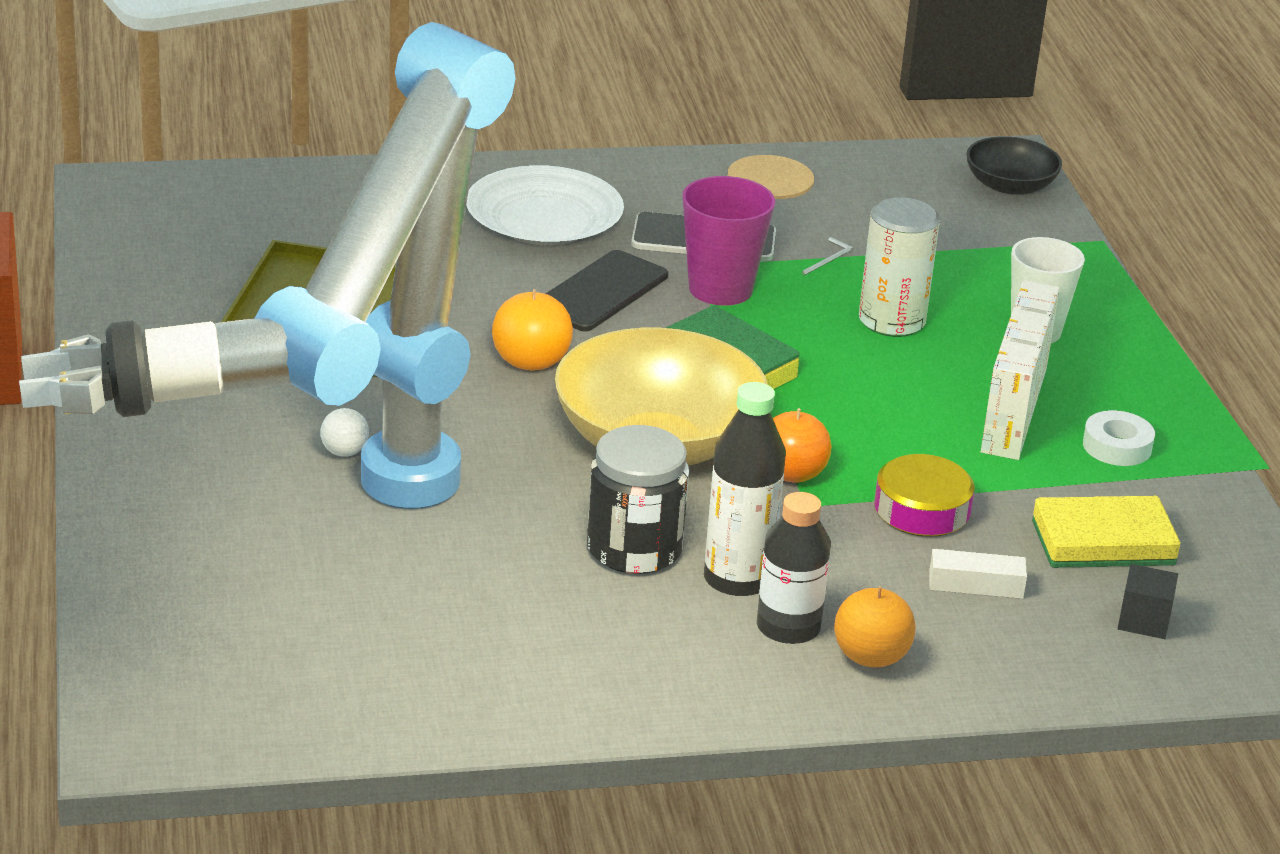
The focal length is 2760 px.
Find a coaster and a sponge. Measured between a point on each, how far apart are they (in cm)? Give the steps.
Coaster: at (775, 174), depth ~ 293.9 cm
Sponge: at (1105, 531), depth ~ 238.0 cm
Offset across the image ~ 44.1 cm
Depth offset = 293.9 - 238.0 = 55.9 cm
Distance = sqrt(offset across the image**2 + depth offset**2) = sqrt(44.1**2 + 55.9**2) = 71.2 cm
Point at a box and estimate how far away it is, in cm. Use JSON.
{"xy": [1020, 370], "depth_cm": 246.5}
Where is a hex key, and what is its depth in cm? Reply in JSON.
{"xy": [830, 258], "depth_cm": 279.3}
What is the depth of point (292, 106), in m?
4.446
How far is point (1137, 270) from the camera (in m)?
4.297
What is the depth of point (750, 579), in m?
2.304
